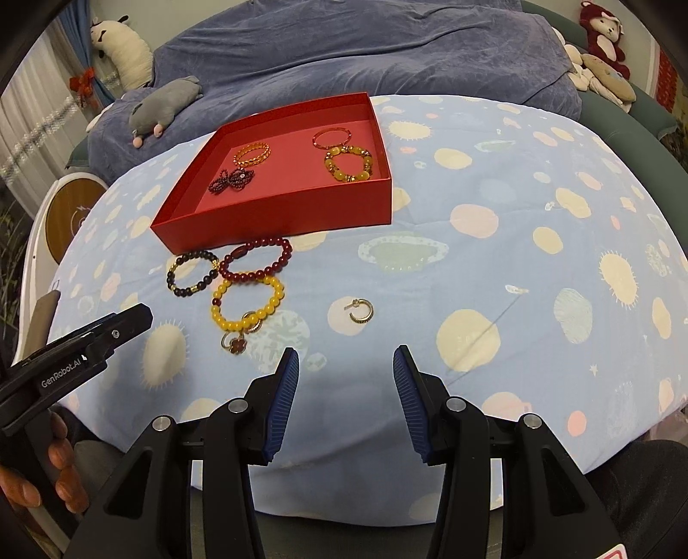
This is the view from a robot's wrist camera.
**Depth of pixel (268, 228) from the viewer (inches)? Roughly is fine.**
9 inches from the camera.

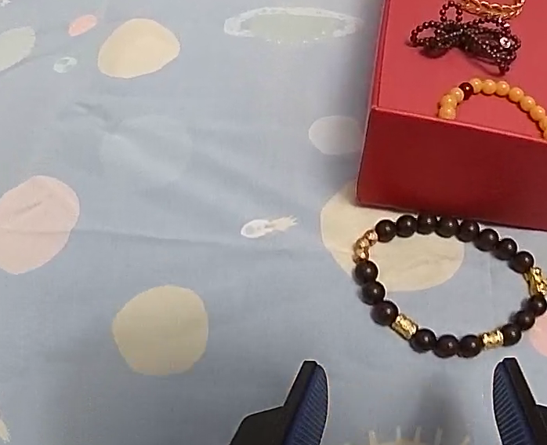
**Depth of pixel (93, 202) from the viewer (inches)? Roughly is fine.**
7 inches from the camera.

